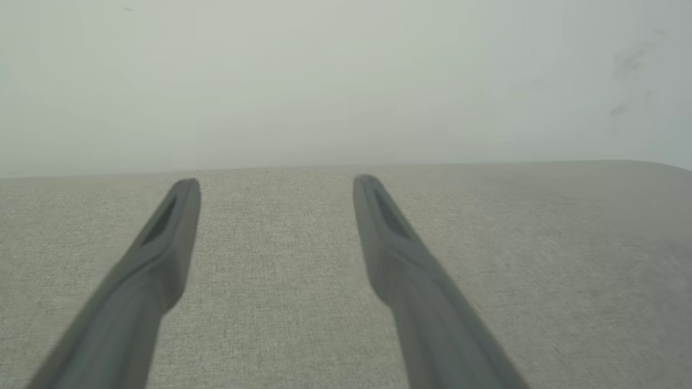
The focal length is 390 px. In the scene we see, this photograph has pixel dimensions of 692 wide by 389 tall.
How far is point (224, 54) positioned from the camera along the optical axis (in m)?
0.521

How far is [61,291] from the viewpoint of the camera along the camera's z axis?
25.1 cm

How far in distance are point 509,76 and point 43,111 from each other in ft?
2.403

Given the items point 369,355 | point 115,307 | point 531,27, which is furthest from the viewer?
point 531,27

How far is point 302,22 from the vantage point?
0.530 meters

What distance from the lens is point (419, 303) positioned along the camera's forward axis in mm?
72

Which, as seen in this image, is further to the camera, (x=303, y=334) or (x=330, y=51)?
(x=330, y=51)

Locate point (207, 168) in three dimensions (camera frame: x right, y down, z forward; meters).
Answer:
(-0.224, -0.042, 0.601)

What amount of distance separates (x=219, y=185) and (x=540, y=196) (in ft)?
1.147

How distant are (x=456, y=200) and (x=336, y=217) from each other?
13.7 centimetres

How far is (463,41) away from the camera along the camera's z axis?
0.611 meters

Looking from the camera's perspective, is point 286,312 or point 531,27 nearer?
point 286,312

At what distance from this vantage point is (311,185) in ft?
1.390

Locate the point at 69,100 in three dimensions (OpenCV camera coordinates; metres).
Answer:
(-0.397, -0.134, 0.496)

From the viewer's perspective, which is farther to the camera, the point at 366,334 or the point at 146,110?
the point at 146,110

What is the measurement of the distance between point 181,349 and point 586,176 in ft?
1.683

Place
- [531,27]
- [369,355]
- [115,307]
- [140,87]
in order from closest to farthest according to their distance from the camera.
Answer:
[115,307]
[369,355]
[140,87]
[531,27]

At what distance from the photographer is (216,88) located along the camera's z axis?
54.4 cm

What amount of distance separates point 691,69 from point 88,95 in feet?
3.451

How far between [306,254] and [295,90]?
1.108ft

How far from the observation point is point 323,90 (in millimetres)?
589

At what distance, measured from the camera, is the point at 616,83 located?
0.731 metres

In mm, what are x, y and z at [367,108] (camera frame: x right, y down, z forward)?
(34, -140, 626)
